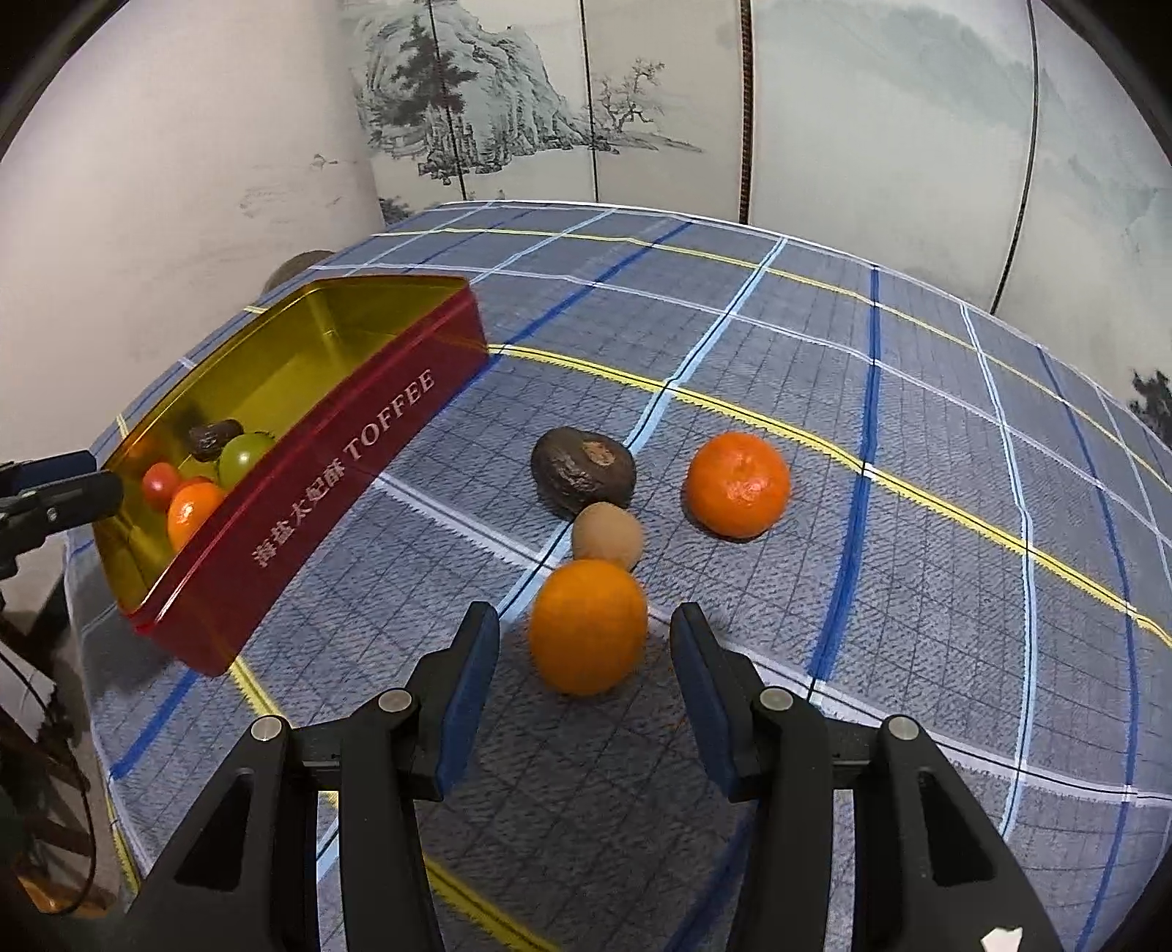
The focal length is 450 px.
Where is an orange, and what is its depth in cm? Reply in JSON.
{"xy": [587, 622], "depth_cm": 11.3}
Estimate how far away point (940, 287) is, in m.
0.531
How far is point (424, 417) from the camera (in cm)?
21.6
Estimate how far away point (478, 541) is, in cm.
16.9
